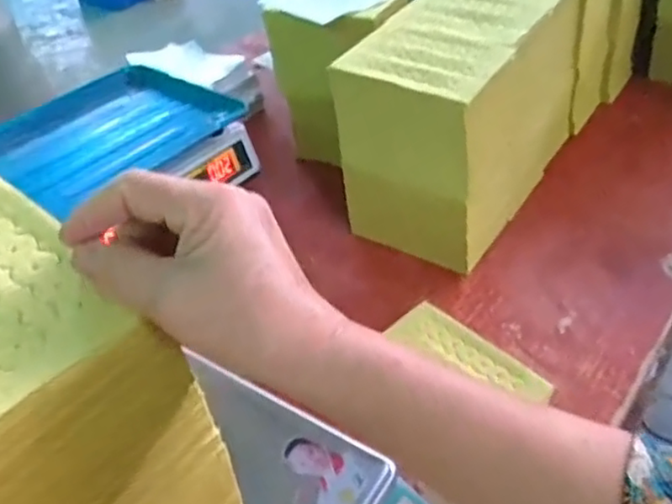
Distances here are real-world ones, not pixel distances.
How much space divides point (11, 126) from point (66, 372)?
66.7 cm

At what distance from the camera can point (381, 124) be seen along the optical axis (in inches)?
26.40

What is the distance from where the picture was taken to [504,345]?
25.43 inches

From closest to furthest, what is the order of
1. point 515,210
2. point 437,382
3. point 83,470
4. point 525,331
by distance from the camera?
point 437,382
point 83,470
point 525,331
point 515,210

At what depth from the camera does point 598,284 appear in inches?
27.28

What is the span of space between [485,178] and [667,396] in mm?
1226

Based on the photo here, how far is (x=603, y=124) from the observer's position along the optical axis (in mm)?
921

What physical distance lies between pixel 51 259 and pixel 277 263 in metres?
0.118

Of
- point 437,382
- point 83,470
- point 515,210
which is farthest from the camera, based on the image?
point 515,210

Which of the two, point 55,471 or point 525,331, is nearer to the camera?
point 55,471

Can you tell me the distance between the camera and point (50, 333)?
0.287 m

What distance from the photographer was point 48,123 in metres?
0.847

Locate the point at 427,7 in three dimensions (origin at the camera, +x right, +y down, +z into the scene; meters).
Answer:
(0.107, -0.284, 0.739)

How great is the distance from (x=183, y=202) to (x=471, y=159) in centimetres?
41.1

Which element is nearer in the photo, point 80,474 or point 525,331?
point 80,474

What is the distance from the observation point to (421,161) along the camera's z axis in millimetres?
668

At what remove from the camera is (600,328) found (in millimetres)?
655

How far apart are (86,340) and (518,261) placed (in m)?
0.553

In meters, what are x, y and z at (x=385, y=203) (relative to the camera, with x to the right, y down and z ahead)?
(0.058, -0.056, 0.736)

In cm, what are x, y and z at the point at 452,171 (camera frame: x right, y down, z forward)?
(12.0, -8.2, 64.8)

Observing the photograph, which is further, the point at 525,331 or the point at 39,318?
the point at 525,331

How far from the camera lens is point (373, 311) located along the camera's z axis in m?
0.687

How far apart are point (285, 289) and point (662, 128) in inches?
31.55
